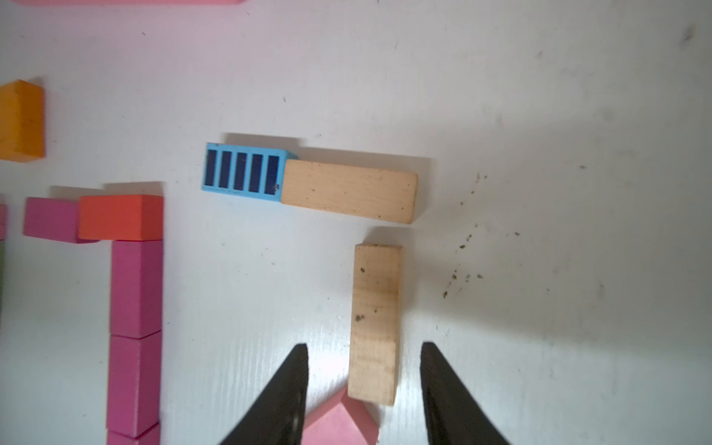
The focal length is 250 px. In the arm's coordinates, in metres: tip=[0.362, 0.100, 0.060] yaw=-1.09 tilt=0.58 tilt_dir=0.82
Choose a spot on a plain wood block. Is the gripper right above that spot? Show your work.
Plain wood block: pixel (376, 309)
Going straight down, the gripper lands at: (375, 329)
Error right in the image ~ 0.001 m
Error up in the image ~ 0.010 m
Image right, in the arm's axes = (cos(yaw), sin(yaw)) = (cos(-1.09), sin(-1.09)) = (0.462, -0.887)
Image up, in the arm's axes = (-sin(yaw), cos(yaw)) = (0.887, 0.462)
Move = error right * image right + error up * image up = 0.001 * (0.462, -0.887) + 0.010 * (0.887, 0.462) = (0.009, 0.004) m
Target = tip + move = (0.362, 0.100) + (0.009, 0.004) = (0.371, 0.104) m
Length of the move = sqrt(0.009**2 + 0.004**2) = 0.010 m
Lined up (within 0.02 m)? 0.010 < 0.02, so yes
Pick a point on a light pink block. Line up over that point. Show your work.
Light pink block: pixel (341, 421)
Going straight down, the gripper lands at: (375, 329)
Error right in the image ~ -0.020 m
Error up in the image ~ -0.051 m
Image right, in the arm's axes = (cos(yaw), sin(yaw)) = (cos(-1.09), sin(-1.09)) = (0.462, -0.887)
Image up, in the arm's axes = (-sin(yaw), cos(yaw)) = (0.887, 0.462)
Move = error right * image right + error up * image up = -0.020 * (0.462, -0.887) + (-0.051) * (0.887, 0.462) = (-0.054, -0.006) m
Target = tip + move = (0.362, 0.100) + (-0.054, -0.006) = (0.308, 0.094) m
Length of the move = sqrt((-0.054)**2 + (-0.006)**2) = 0.054 m
Lined up already (within 0.02 m)? 0.054 >= 0.02, so no
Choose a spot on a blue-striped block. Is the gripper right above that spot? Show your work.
Blue-striped block: pixel (243, 171)
Going straight down, the gripper lands at: (375, 329)
Error right in the image ~ -0.079 m
Error up in the image ~ 0.080 m
Image right, in the arm's axes = (cos(yaw), sin(yaw)) = (cos(-1.09), sin(-1.09)) = (0.462, -0.887)
Image up, in the arm's axes = (-sin(yaw), cos(yaw)) = (0.887, 0.462)
Move = error right * image right + error up * image up = -0.079 * (0.462, -0.887) + 0.080 * (0.887, 0.462) = (0.034, 0.107) m
Target = tip + move = (0.362, 0.100) + (0.034, 0.107) = (0.396, 0.207) m
Length of the move = sqrt(0.034**2 + 0.107**2) = 0.112 m
Lined up (within 0.02 m)? 0.112 >= 0.02, so no
